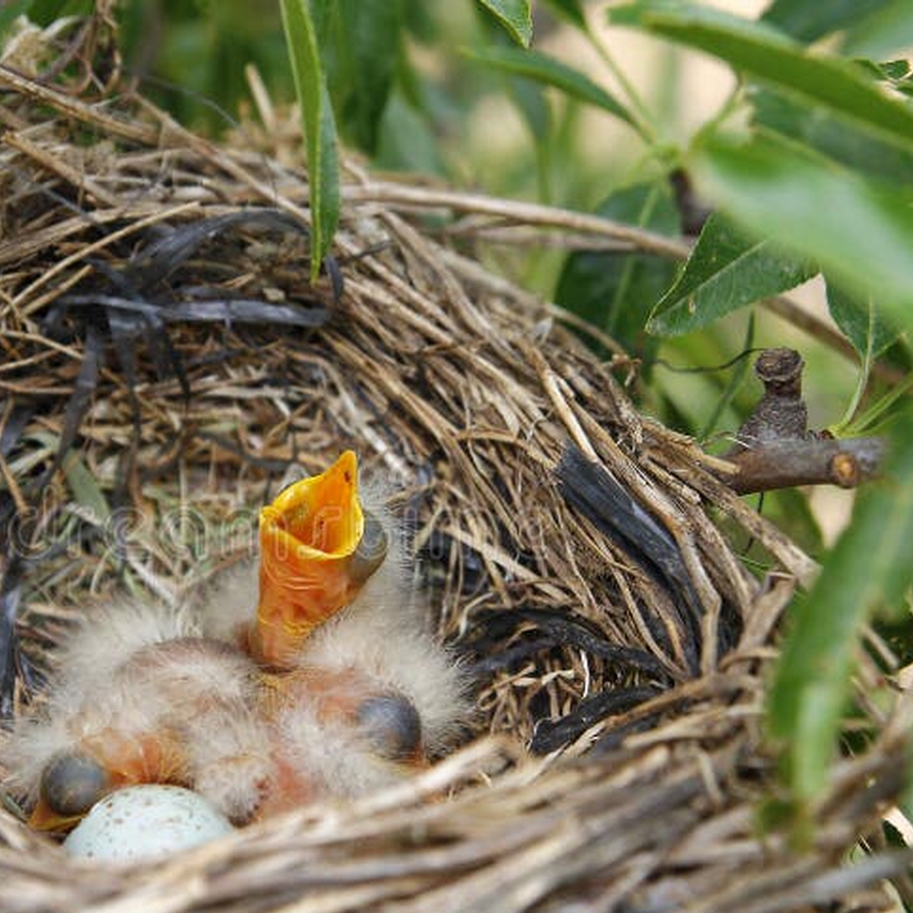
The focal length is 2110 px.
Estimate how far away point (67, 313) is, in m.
0.344
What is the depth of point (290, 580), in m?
0.331
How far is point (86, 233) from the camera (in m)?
0.341
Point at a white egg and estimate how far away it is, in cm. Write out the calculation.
Position in the image: (146, 824)
Opposite edges: (67, 838), (222, 815)
Span in the image = sqrt((222 - 67)^2 + (838 - 815)^2) = 157 px
True span: about 2.1 cm
Distance from the camera = focal length * true span / span in the image = 2110 * 2.1 / 157 = 28.2 cm
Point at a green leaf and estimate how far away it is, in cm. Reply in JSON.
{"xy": [874, 571], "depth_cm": 22.9}
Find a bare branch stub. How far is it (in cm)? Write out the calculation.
Position in the image: (792, 438)
Opposite edges: (754, 370), (853, 487)
Span in the image = sqrt((853 - 754)^2 + (487 - 370)^2) = 153 px
True span: about 2.2 cm
Distance from the camera = focal length * true span / span in the image = 2110 * 2.2 / 153 = 30.3 cm
